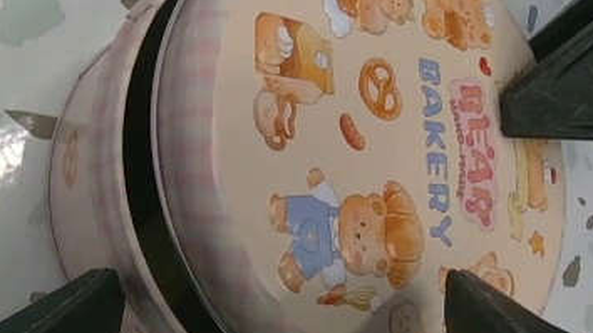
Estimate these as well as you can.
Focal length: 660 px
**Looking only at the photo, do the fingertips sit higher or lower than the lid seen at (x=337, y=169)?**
Lower

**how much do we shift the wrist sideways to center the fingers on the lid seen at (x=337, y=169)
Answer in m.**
Right 0.013 m

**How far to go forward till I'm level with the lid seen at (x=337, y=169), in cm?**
2.0 cm

